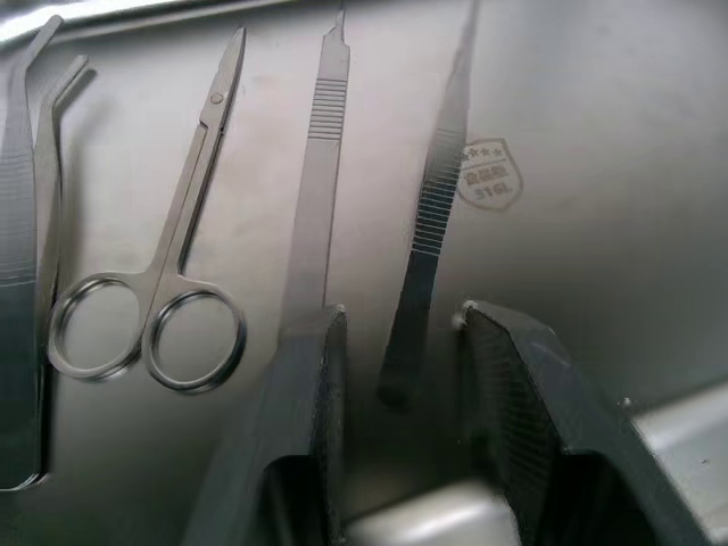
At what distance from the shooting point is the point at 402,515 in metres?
0.088

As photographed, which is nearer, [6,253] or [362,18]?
[6,253]

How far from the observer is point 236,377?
0.336 feet

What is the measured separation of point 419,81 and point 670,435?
0.118 m

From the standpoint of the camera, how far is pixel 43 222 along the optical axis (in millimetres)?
116

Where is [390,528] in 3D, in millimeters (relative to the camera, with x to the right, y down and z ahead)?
(5, 50, 86)

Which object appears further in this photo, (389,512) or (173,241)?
(173,241)

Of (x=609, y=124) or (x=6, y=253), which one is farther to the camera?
(x=609, y=124)

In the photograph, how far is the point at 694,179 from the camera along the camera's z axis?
130mm

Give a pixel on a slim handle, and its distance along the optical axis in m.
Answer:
(425, 216), 0.122 m

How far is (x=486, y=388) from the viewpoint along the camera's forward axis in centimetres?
9.0

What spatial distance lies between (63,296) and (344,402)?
2.95 inches

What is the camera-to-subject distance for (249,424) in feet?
0.209

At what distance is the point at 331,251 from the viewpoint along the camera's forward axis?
0.117 metres

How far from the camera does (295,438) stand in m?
0.060

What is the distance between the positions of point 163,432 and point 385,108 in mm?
108

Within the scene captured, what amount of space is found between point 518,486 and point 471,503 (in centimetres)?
2.1

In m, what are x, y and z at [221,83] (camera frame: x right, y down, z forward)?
(-0.047, -0.060, 0.144)
